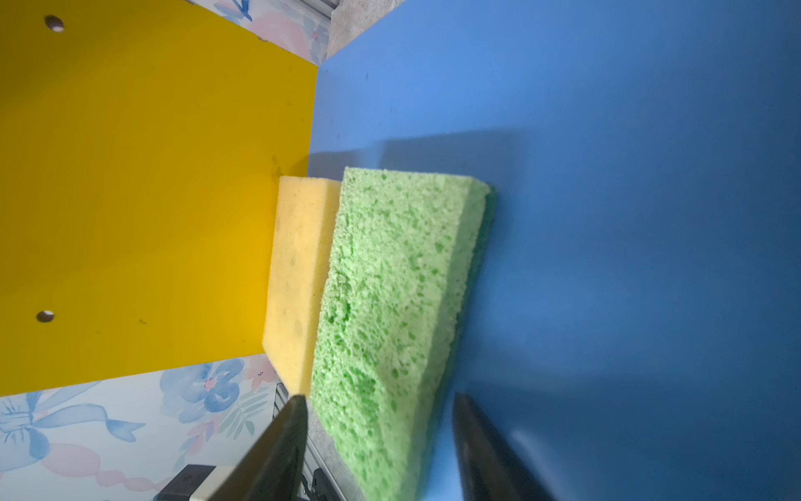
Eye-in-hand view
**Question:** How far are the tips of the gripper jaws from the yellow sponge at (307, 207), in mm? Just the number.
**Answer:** 103

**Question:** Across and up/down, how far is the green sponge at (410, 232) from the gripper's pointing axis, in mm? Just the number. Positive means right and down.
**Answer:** (11, -50)

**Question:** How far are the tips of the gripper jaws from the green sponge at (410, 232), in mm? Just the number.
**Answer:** 57

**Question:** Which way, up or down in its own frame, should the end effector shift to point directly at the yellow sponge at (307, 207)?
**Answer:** up

